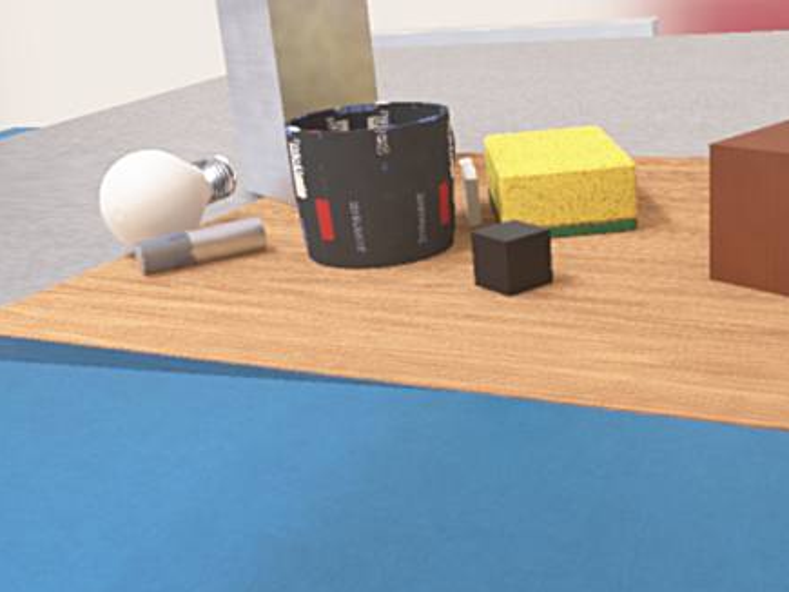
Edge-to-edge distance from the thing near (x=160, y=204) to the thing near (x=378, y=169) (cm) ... 6.0
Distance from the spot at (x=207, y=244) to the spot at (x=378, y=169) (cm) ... 10.7
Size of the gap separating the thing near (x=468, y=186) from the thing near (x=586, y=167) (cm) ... 0.9
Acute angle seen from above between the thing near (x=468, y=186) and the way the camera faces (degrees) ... 2
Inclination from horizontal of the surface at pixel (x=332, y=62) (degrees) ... 90
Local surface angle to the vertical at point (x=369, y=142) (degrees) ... 0
